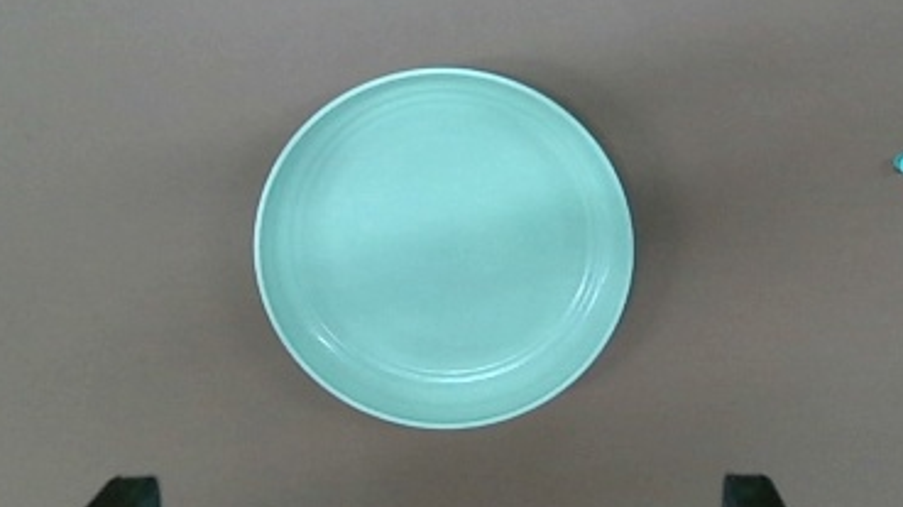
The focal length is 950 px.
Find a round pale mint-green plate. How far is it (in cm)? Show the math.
Position in the image: (444, 238)
Opposite edges: (255, 248), (632, 248)
Apparent size = 632 − 255 = 377 px
Actual size ≈ 19.8 cm
Depth = focal length × actual size / apparent size = 950 × 19.8 / 377 = 49.9 cm
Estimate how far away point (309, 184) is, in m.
0.507
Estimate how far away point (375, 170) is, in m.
0.509
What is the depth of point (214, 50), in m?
0.499
